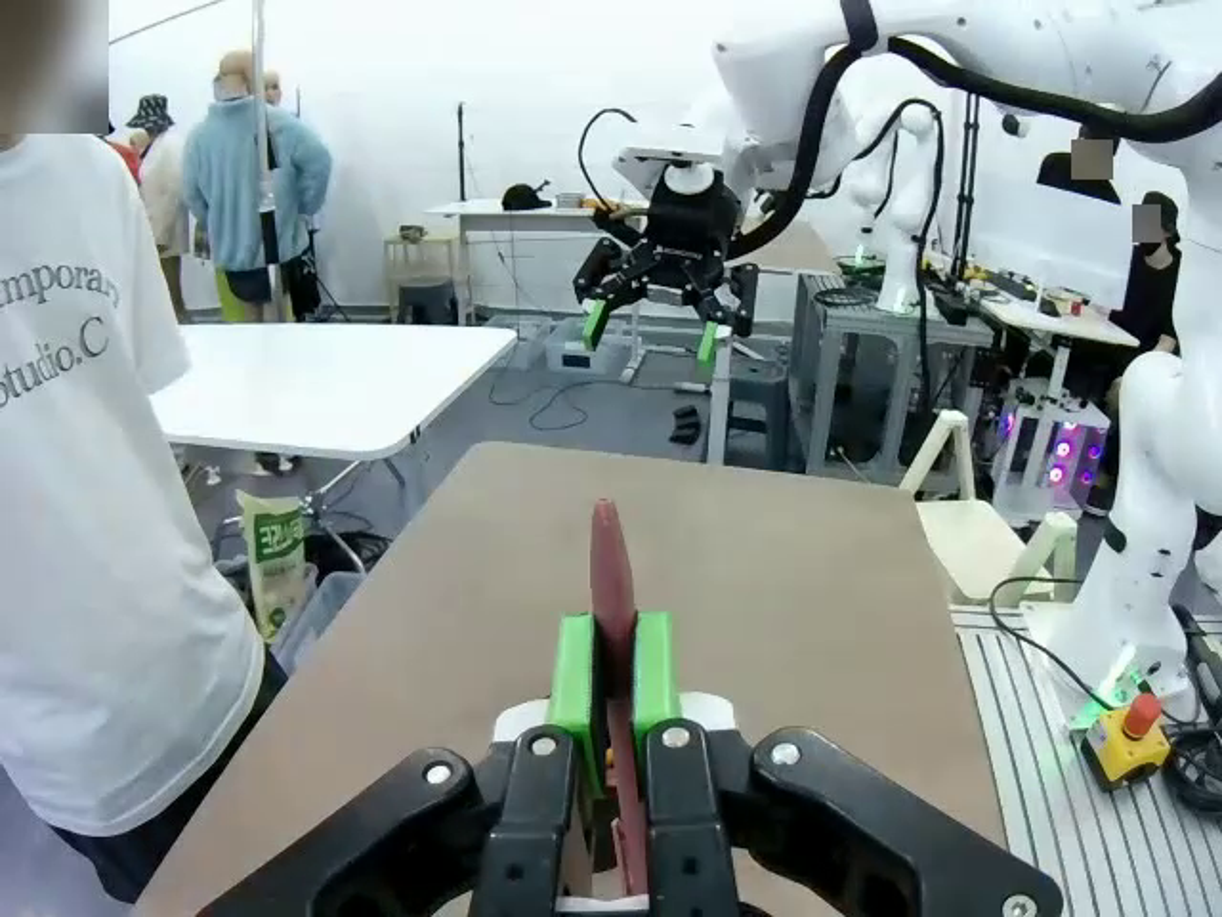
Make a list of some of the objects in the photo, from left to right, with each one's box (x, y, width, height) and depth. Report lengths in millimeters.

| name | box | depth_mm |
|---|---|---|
| black cap | [126, 96, 50, 40] | 2554 |
| clothed mannequin | [128, 96, 61, 227] | 2673 |
| white folding table | [153, 325, 361, 219] | 1126 |
| clothed mannequin | [183, 52, 149, 269] | 2143 |
| green and white bag | [237, 491, 70, 151] | 1769 |
| gray plastic bin | [271, 573, 94, 101] | 1677 |
| beige stool | [384, 231, 88, 96] | 3898 |
| black cap | [502, 183, 50, 29] | 3343 |
| gray metal workbench | [790, 275, 203, 214] | 2324 |
| cream plastic chair | [899, 411, 178, 197] | 1115 |
| gray metal workbench | [953, 608, 269, 309] | 489 |

